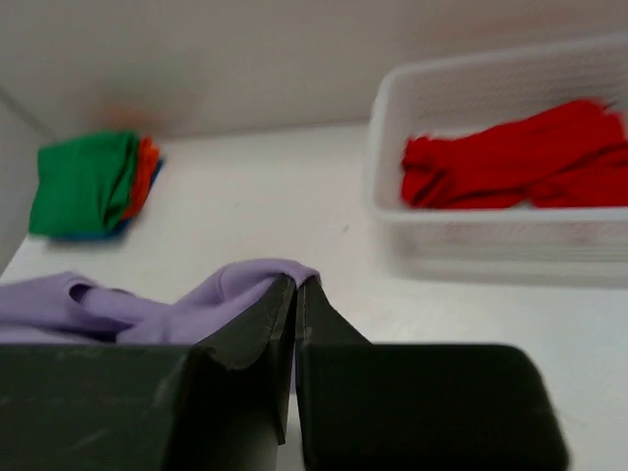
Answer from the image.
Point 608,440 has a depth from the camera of 35 centimetres.
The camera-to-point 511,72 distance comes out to 52 centimetres.
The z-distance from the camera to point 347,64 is 57 centimetres.
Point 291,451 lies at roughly 44 centimetres from the camera.
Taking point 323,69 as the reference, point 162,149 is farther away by 27 centimetres.
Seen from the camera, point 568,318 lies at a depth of 42 centimetres.
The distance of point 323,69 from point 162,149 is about 44 centimetres.
